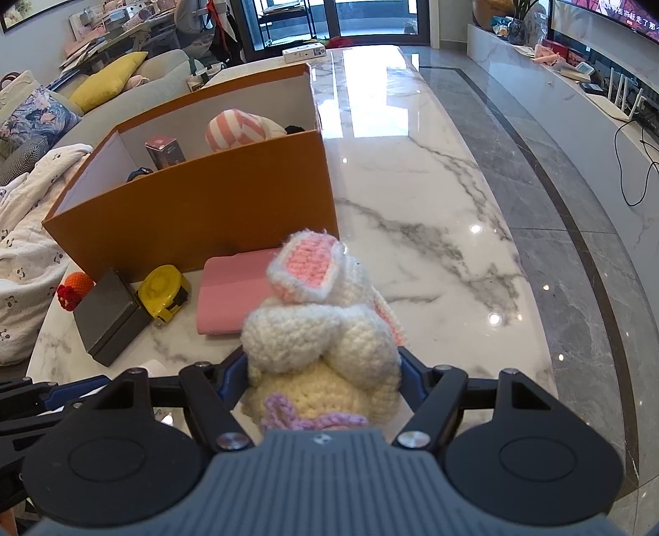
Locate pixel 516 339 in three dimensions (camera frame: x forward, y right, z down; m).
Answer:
(0.198, 0.146, 0.047)

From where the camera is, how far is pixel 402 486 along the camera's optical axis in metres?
0.042

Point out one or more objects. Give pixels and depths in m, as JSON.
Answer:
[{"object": "crocheted rabbit", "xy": [325, 330], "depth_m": 0.098}]

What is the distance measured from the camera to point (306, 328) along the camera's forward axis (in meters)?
0.097

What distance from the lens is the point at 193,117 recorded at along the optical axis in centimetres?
34.2

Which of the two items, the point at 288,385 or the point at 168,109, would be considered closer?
the point at 288,385

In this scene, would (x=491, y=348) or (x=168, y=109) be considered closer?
(x=491, y=348)

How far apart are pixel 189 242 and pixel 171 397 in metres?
0.196

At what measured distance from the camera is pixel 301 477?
0.150 ft

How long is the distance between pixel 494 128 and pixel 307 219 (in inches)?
49.61

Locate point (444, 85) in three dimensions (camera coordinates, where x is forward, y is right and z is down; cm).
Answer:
(139.9, 67.5, -107.9)

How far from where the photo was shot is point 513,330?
0.666ft

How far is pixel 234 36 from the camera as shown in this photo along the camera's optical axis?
1.499 meters

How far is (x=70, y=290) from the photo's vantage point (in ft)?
0.816

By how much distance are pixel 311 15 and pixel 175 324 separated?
2.713 metres

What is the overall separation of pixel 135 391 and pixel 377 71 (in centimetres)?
70.0

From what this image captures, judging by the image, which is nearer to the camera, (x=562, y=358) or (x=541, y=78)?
(x=562, y=358)

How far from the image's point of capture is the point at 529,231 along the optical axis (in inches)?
28.90
